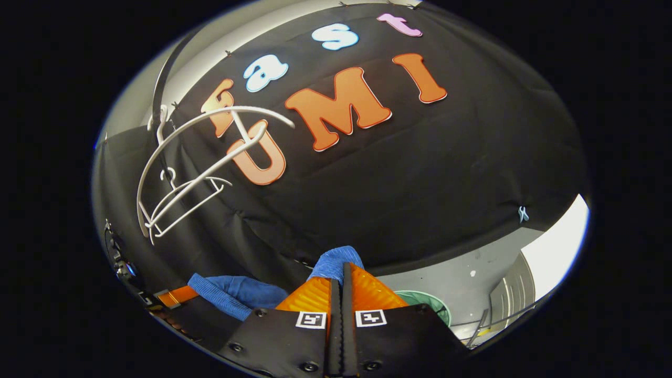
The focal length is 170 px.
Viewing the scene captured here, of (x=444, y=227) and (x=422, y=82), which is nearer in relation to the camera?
(x=422, y=82)

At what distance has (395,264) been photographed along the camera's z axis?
3.209 feet

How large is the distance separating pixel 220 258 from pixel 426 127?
1427 millimetres

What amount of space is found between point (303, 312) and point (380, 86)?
0.798m

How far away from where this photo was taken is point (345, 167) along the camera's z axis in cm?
72.7

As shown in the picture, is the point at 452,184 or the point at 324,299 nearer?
the point at 324,299

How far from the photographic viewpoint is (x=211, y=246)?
802 mm

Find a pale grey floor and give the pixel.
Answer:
[488,273]

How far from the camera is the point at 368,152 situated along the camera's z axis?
0.694 metres

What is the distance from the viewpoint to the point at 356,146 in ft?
2.247

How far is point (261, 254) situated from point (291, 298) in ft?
3.768

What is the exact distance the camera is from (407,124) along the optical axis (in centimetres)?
62.9

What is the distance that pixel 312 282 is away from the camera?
4.11 inches

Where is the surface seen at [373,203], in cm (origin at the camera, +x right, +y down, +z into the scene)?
(17.2, 5.9, 79.3)

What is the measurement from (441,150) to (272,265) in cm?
132.0

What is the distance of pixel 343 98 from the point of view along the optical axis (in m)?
0.601

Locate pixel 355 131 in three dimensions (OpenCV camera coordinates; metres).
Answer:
(0.077, -0.292, 0.659)

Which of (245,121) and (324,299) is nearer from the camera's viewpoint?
(324,299)
